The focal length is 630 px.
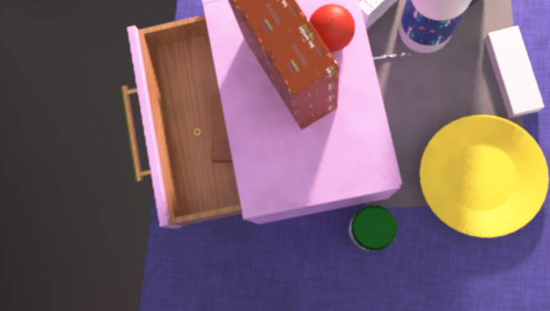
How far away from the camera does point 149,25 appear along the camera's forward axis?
195.2 cm

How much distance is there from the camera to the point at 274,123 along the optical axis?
2.873 ft

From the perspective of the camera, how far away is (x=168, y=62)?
997 millimetres

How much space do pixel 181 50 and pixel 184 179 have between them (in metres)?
0.208

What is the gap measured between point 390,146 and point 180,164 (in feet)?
1.070

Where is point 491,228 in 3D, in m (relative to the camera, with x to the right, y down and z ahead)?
(0.339, 0.115, 0.999)

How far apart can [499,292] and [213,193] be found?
0.474 meters

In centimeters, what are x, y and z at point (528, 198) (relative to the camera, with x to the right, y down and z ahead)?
(39.7, 6.7, 100.5)

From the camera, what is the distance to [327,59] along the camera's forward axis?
67.0cm

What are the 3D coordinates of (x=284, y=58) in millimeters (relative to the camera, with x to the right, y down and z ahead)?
(10, -105, 675)

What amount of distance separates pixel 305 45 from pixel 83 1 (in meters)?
1.509

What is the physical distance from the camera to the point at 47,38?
197.7 centimetres

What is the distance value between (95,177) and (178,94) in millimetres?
1005

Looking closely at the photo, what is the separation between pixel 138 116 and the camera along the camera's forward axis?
191.2 centimetres

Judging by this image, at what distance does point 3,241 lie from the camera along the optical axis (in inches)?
74.52

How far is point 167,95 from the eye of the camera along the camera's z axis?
0.989 m

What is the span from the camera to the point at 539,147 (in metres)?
1.005
